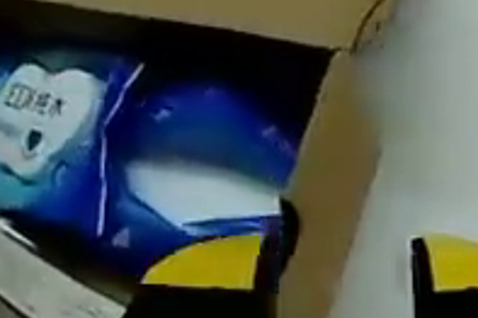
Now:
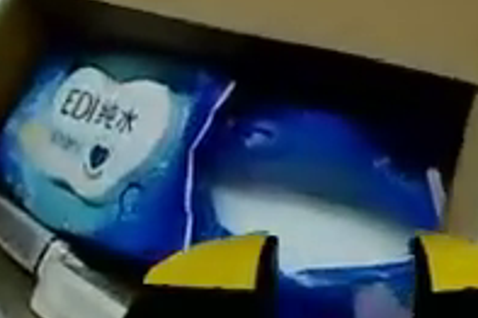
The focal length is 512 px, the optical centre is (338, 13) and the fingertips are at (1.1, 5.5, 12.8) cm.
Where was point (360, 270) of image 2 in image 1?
[236, 221]
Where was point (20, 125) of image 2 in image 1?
out of view
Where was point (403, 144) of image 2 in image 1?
[283, 112]
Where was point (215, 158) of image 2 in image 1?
[130, 135]
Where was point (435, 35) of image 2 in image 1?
[315, 12]
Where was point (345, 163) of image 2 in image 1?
[236, 133]
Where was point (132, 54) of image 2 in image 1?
[64, 48]
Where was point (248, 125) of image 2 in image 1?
[156, 103]
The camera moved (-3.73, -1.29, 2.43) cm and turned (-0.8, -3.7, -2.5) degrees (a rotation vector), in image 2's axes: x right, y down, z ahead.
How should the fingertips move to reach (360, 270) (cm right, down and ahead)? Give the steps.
Match in image 1: (236, 221)
Lens distortion: too large to triangulate
Depth ~ 16.2 cm
Right of the camera ~ 0.7 cm
Down from the camera ~ 9.0 cm
From the fingertips = (right, down, depth) - fingertips = (0.7, 9.0, 16.2) - (1.1, 5.5, 12.8) = (-0.4, 3.5, 3.4) cm
Between the fingers? no
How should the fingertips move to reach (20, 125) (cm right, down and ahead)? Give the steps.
Match in image 1: out of view, so can't triangulate
Depth ~ 28.3 cm
Right of the camera ~ -20.9 cm
Down from the camera ~ 7.3 cm
From the fingertips = (right, down, depth) - fingertips = (-20.9, 7.3, 28.3) - (1.1, 5.5, 12.8) = (-22.0, 1.8, 15.5) cm
Between the fingers? no
